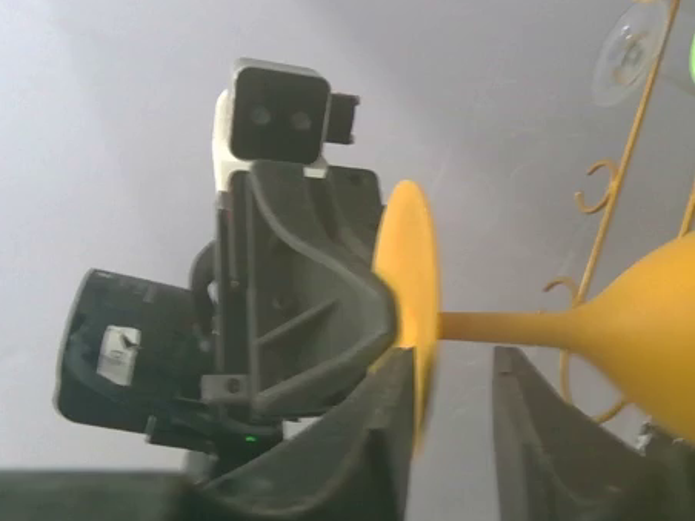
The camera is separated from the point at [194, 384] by 335 mm.
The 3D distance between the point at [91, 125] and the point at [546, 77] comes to 484 mm.
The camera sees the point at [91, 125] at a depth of 691 mm.
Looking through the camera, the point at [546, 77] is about 753 mm away.
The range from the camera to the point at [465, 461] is 784 mm.
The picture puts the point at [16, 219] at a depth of 689 mm.
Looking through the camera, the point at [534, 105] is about 754 mm away.
